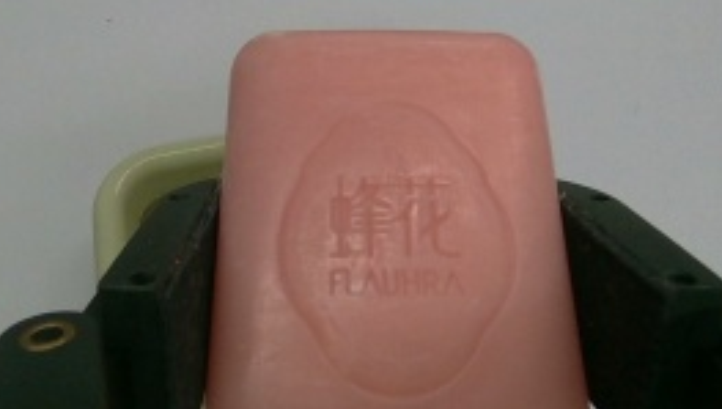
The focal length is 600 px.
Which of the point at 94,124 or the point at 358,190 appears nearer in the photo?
the point at 358,190

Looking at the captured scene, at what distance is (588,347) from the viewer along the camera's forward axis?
0.263ft

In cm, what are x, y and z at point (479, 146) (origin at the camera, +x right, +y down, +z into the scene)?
(1.5, -0.8, 8.0)

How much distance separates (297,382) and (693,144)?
21.6 centimetres

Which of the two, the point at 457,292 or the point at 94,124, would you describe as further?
the point at 94,124

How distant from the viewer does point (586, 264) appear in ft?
0.261

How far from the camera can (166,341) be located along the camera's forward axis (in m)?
0.064

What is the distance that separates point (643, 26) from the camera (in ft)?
0.861

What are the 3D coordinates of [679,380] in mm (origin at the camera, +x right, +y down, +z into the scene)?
(35, 20, 69)

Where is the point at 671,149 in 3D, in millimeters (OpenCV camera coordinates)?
(116, -21, 230)

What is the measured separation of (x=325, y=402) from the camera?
0.067 metres

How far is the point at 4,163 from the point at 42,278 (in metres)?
0.048

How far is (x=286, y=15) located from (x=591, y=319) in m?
0.200

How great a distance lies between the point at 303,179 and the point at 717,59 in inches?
9.67

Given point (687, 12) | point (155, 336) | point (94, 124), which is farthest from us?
point (687, 12)

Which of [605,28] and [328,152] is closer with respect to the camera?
[328,152]

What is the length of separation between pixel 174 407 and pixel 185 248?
0.061 ft

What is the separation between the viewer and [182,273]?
0.068m

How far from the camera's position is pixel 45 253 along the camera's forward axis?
0.603 feet

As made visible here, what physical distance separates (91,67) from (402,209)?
19.0 centimetres

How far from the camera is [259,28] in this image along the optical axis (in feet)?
0.786

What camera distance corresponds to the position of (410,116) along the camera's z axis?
0.080m

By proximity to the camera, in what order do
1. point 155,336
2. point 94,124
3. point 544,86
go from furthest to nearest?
point 544,86 > point 94,124 > point 155,336
